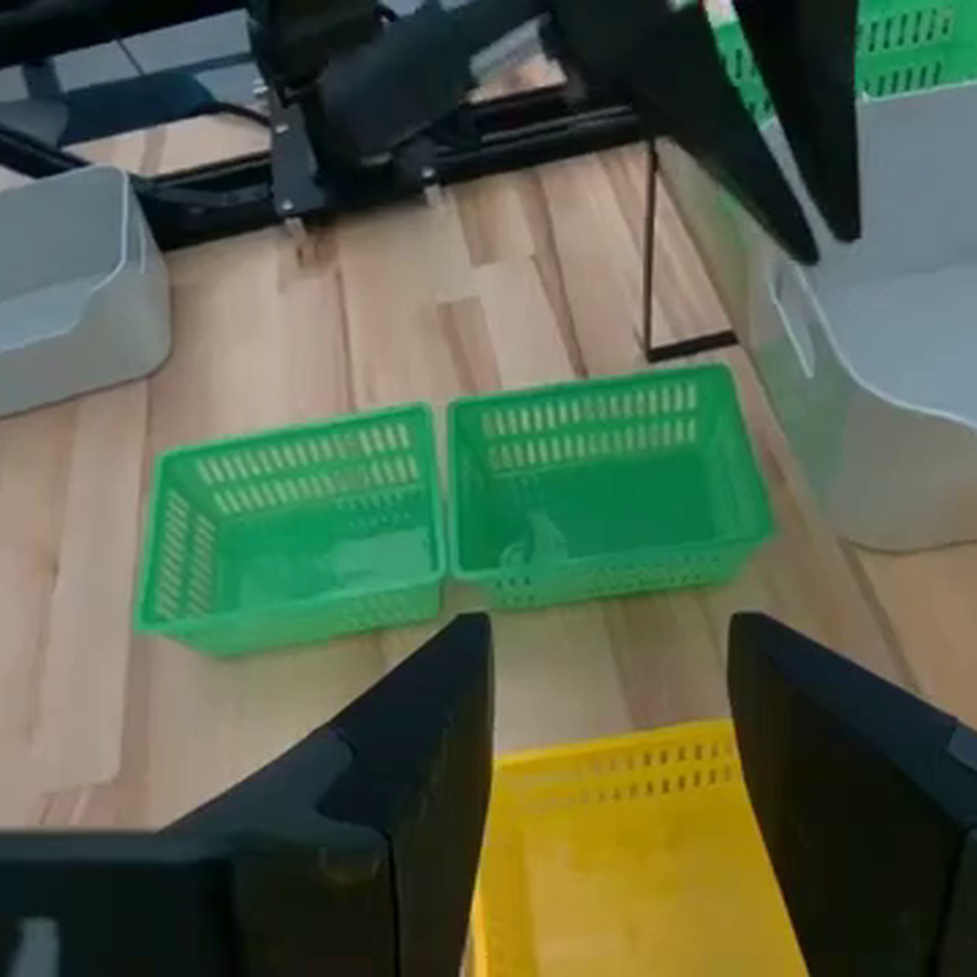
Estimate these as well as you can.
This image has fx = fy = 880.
If this photo were cut into a left photo and a right photo, which one, left or right, would the top green basket at pixel column 934, row 42 mostly be missing from?
a. right b. left
-> b. left
To push the top green basket at pixel column 934, row 42 off the nearer of the photo's left and right edges, which side of it do I poke, left or right?
a. right b. left
-> b. left
